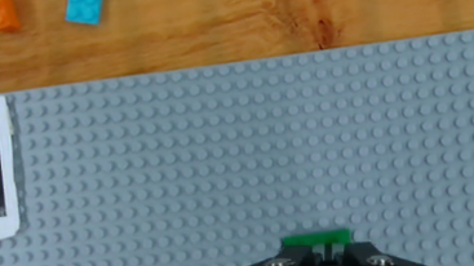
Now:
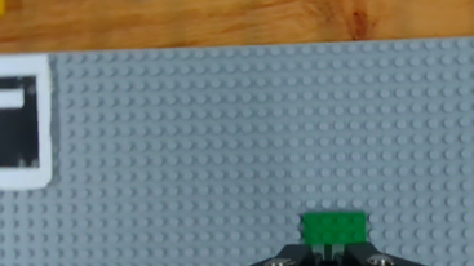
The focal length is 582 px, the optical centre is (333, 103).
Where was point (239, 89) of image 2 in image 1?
[206, 112]
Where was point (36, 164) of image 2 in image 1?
[3, 212]
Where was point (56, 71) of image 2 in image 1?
[14, 112]
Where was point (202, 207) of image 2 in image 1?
[178, 239]
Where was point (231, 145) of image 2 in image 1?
[203, 172]
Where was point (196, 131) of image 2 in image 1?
[165, 160]
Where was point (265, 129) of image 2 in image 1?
[236, 152]
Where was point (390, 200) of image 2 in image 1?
[374, 214]
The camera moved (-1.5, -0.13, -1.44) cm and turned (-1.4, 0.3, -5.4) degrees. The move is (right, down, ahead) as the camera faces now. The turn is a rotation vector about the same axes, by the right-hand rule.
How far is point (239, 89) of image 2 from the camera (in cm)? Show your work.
In image 1: (206, 112)
Lens distortion: small
With the camera's turn undone = (206, 112) rotated by (1.4, -0.3, 5.4) degrees = (203, 86)
Disparity in x = 203 − 239 = -36 px
Pixels from centre = 203 − 333 = -130 px
Depth = (focal length × move right − pixels from centre × move ahead) / disparity = (582 × (-1.5) − (-130) × (-1.44)) / (-36) = (-873 − 187.2) / (-36) = -1060.2 / (-36) = 29.5 cm
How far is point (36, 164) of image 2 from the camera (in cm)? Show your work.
In image 1: (3, 212)
Lens distortion: small
With the camera's turn undone = (3, 212) rotated by (1.4, -0.3, 5.4) degrees = (-8, 166)
Disparity in x = -8 − 36 = -44 px
Pixels from centre = -8 − 333 = -341 px
Depth = (focal length × move right − pixels from centre × move ahead) / disparity = (582 × (-1.5) − (-341) × (-1.44)) / (-44) = (-873 − 491.04) / (-44) = -1364.04 / (-44) = 31.0 cm
